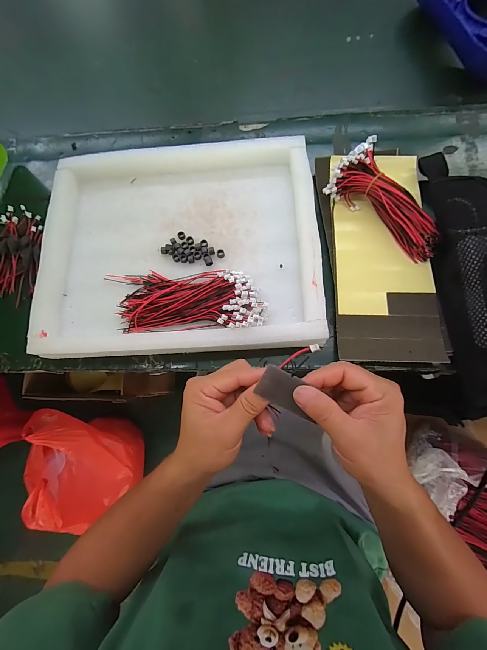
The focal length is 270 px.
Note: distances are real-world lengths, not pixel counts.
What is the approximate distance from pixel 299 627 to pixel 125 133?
648 millimetres

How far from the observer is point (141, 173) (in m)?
0.398

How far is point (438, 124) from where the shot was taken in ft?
1.333

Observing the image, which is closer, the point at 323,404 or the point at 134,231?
the point at 323,404

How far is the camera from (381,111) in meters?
0.418

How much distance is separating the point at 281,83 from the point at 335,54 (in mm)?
119

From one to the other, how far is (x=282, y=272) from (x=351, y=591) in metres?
0.327

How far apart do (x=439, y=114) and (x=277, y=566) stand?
2.077ft

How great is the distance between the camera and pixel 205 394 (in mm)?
235

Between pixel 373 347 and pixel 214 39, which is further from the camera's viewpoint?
pixel 214 39

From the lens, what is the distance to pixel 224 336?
0.311 metres

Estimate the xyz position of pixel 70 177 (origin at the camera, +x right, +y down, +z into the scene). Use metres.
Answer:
(-0.244, -0.208, 0.382)

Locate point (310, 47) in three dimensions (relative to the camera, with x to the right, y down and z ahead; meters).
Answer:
(0.141, -0.585, 0.571)

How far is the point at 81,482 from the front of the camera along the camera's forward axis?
0.776 meters

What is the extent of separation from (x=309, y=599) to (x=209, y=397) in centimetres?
19.9

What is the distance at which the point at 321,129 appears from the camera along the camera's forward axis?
0.422m

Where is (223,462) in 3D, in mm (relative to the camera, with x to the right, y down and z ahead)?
(-17, 113, 222)

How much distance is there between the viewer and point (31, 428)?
0.818 metres

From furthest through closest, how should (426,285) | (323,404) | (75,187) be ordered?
(75,187), (426,285), (323,404)

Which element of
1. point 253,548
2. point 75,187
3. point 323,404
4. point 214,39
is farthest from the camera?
point 214,39

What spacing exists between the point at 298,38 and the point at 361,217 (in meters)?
0.491

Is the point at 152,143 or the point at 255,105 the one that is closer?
the point at 152,143

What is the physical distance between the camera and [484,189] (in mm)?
304
